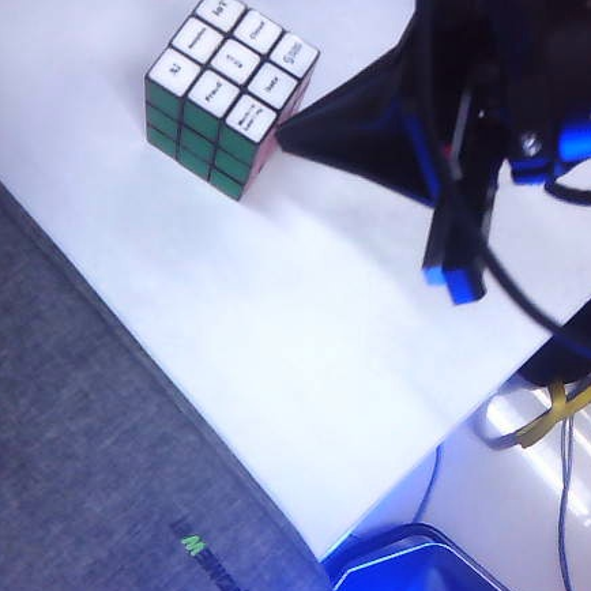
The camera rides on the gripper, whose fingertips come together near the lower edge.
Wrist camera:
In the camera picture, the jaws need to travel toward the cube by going up.
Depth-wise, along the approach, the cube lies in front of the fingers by two hundred twenty-two millimetres.
